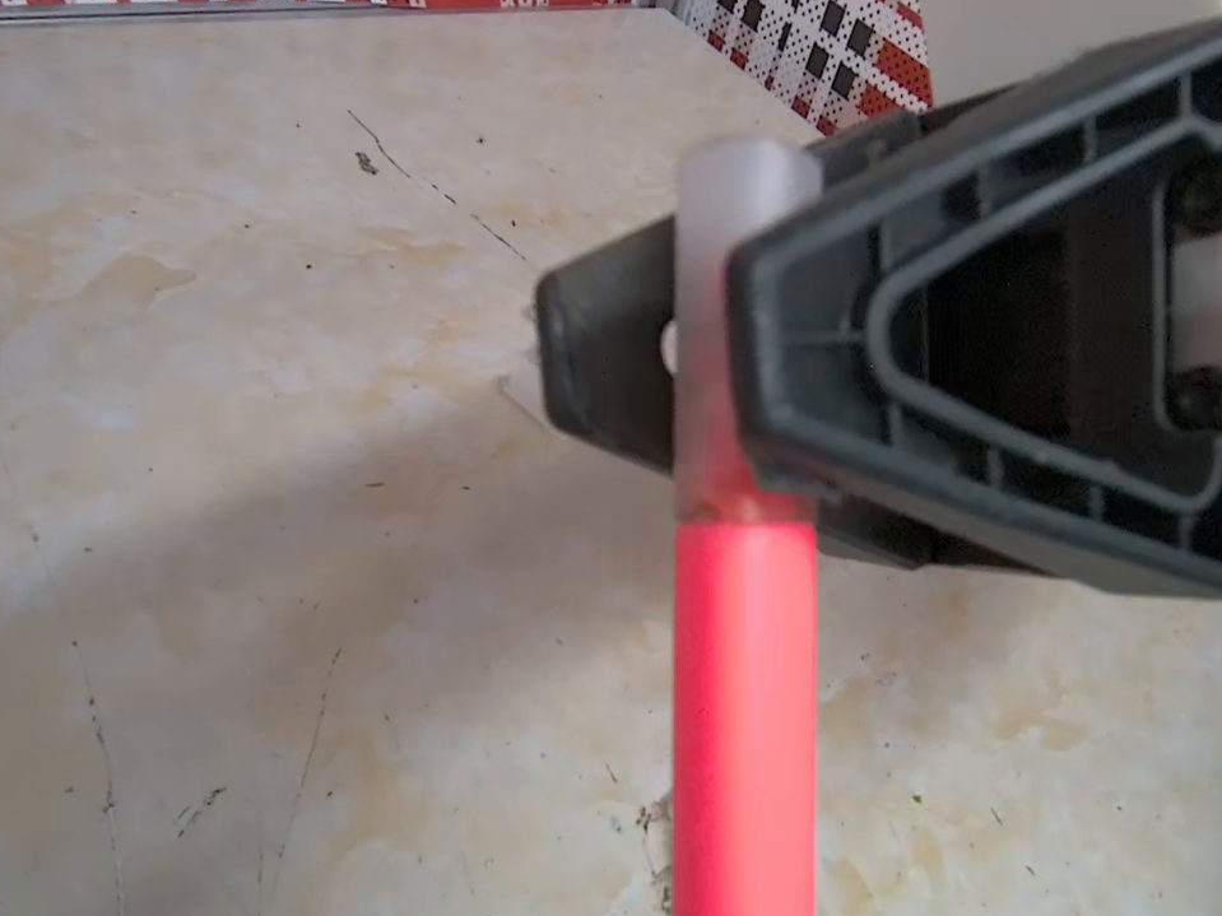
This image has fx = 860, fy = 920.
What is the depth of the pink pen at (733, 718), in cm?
8.5
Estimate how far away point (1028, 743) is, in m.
0.37
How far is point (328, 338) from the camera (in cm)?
37.9
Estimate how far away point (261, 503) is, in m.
0.32
